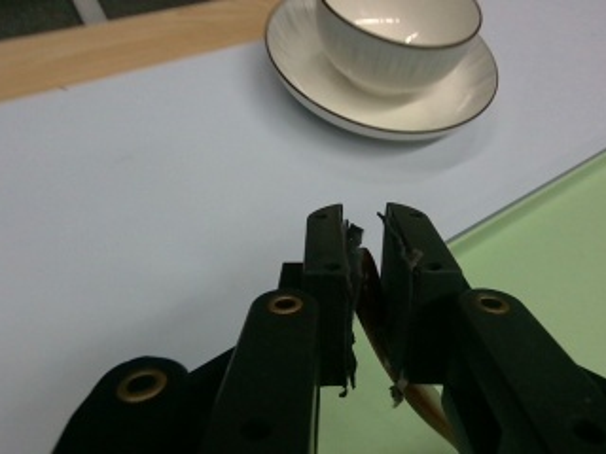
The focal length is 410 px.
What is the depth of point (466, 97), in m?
0.313
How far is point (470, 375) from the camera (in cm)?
6.9
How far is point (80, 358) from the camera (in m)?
0.194
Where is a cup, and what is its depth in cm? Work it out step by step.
Position in the image: (394, 42)
Edges: (324, 47), (468, 47)
Apparent size = 468 - 324 = 144 px
Physical size ~ 9.3 cm
Distance from the camera = focal length * physical size / apparent size = 410 * 9.3 / 144 = 26.5 cm
